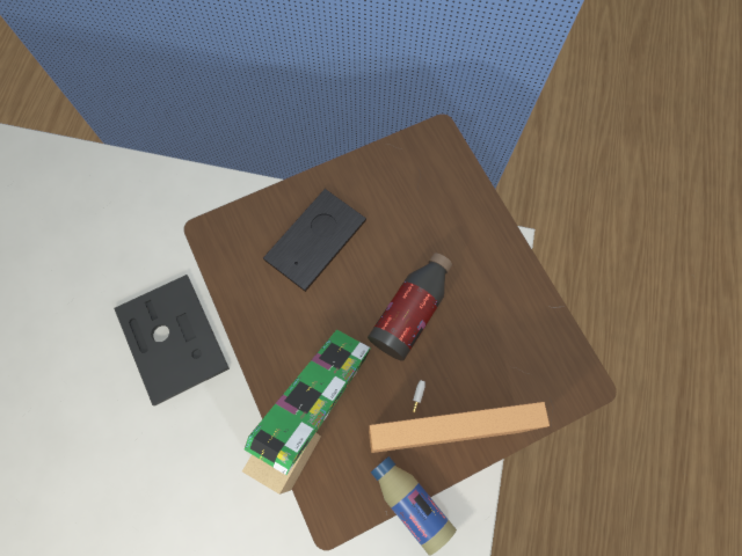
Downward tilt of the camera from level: 72 deg
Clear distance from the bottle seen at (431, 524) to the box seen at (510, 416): 0.7 centimeters
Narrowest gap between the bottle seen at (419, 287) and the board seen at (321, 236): 10.3 centimeters
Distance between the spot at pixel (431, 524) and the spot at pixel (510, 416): 16.4 centimeters
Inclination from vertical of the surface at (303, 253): 90 deg
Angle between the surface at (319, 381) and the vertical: 48 deg
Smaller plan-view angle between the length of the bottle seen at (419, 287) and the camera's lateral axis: 57 deg
